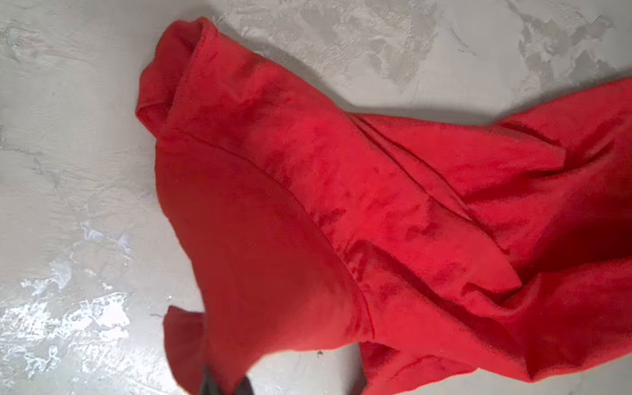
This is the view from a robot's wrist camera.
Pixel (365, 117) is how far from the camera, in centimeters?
I'd say 34.3 centimeters.
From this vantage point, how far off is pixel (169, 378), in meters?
That's 0.300 meters.
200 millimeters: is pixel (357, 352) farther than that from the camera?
yes
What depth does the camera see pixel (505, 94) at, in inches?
About 16.1 inches from the camera.
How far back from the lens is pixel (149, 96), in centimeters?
It's about 27.0 centimeters away.
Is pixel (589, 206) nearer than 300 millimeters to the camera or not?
no
